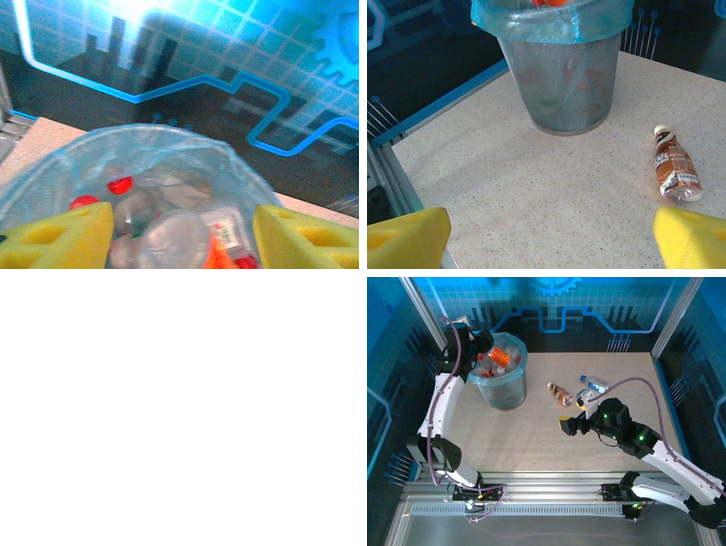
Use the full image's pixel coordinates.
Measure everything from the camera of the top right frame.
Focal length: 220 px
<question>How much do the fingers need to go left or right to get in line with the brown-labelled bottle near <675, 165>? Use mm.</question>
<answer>Looks like 207 millimetres to the right.</answer>
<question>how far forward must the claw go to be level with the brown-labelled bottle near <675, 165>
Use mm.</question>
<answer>Estimated 231 millimetres.</answer>
